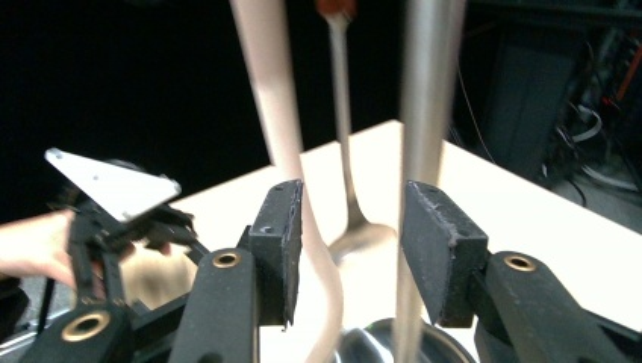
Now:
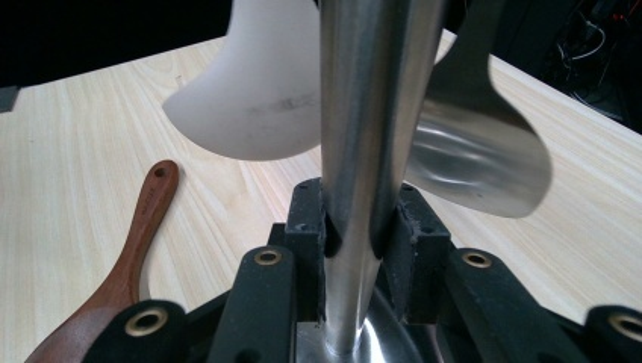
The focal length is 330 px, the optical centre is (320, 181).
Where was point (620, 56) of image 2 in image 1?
[620, 134]
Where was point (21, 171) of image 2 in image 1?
[158, 269]
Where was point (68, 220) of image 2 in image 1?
hidden
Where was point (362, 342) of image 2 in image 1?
out of view
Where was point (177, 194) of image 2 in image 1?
hidden
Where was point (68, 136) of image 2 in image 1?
hidden
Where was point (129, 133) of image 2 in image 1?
[227, 238]
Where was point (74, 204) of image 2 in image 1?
hidden
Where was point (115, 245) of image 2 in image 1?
hidden
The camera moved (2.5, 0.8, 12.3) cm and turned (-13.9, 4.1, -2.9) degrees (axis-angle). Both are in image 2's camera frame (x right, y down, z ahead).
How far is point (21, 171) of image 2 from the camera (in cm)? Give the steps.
Same point in image 1: (158, 269)
Lens distortion: small
With the camera's turn undone = (158, 269) rotated by (13.9, -4.1, 2.9) degrees = (131, 180)
Parallax in x = 131 − 21 = 110 px
Pixels from centre = 131 − 320 = -189 px
Depth = (focal length × move right − pixels from centre × move ahead) ÷ parallax = (330 × 2.5 − (-189) × 12.3) ÷ 110 = (825 − (-2324.7)) ÷ 110 = 3149.7 ÷ 110 = 28.6 cm
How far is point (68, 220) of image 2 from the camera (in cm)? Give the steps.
Same point in image 1: hidden, so can't triangulate
Estimated depth ≈ 25.1 cm
